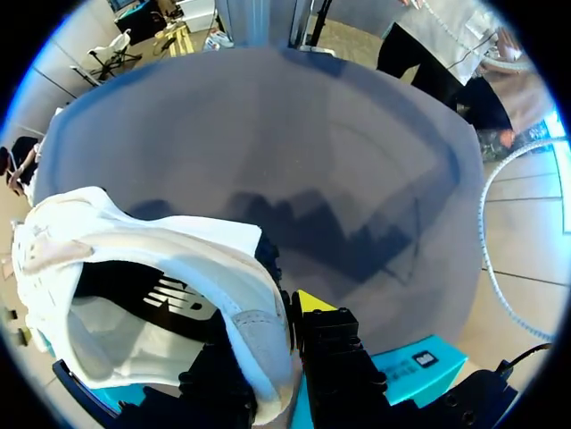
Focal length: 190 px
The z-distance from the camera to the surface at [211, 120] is 0.270 m.
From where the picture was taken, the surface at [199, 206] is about 0.267 m away.
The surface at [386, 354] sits 0.285 m from the camera.
